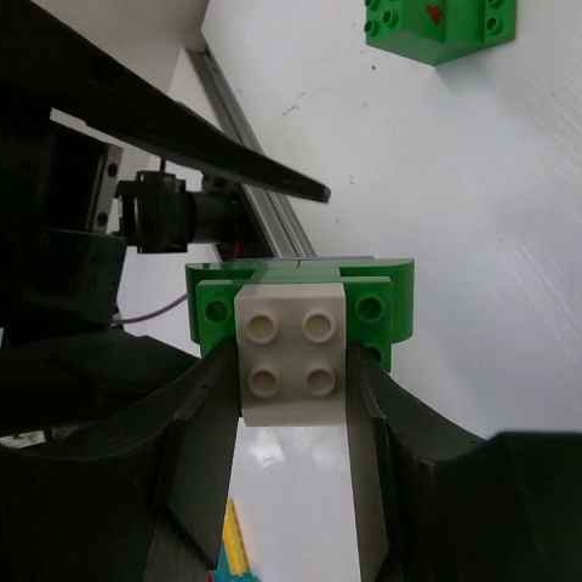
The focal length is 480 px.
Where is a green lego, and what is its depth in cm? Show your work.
Position in the image: (432, 30)
Edge pixels: (365, 32), (515, 32)
Size in pixels = 515 - 365 = 150 px
Actual size ~ 9.2 cm
Distance from the camera = focal length * actual size / size in pixels = 480 * 9.2 / 150 = 29.4 cm
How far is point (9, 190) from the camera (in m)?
0.147
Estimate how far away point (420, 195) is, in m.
0.360
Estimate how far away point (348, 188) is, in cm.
42.6
